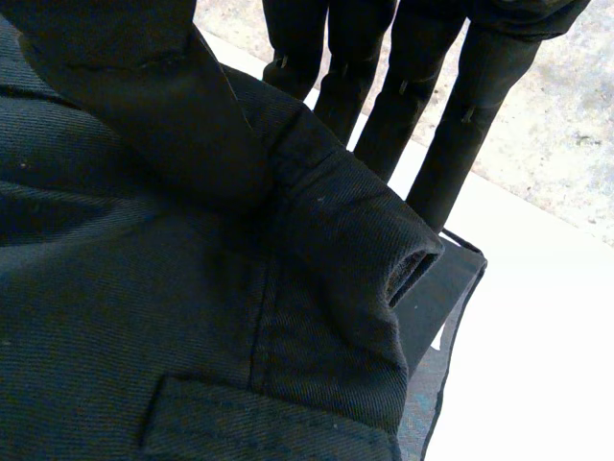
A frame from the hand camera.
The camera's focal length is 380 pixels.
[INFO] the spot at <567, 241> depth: 51.2cm.
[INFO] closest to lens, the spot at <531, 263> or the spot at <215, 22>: The spot at <531, 263>.
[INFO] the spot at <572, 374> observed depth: 35.5cm.
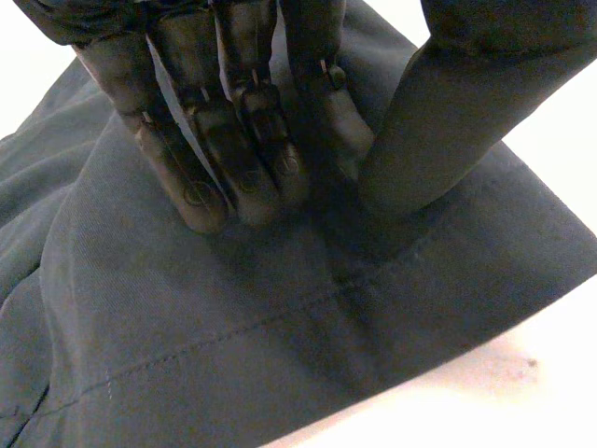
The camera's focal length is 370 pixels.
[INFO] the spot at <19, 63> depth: 61.7cm.
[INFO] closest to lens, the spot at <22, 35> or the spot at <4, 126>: The spot at <4, 126>.
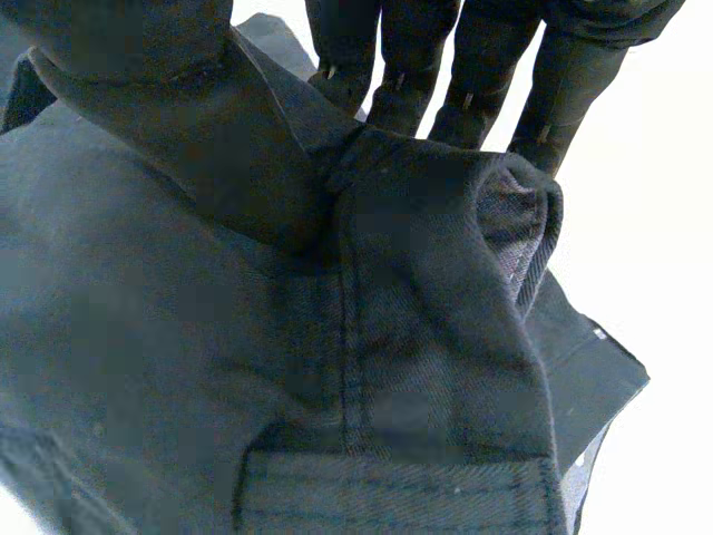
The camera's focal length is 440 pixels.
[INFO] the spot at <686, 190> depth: 51.2cm.
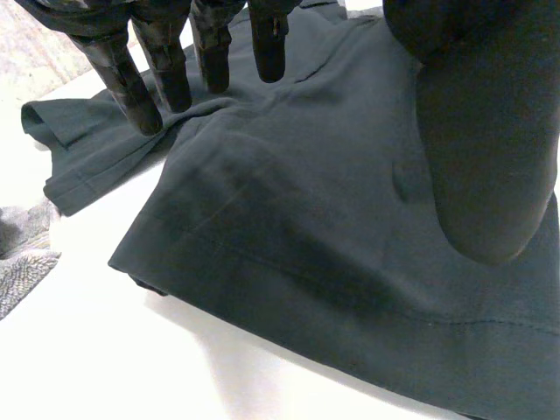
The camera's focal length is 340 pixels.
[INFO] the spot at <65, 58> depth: 62.3cm.
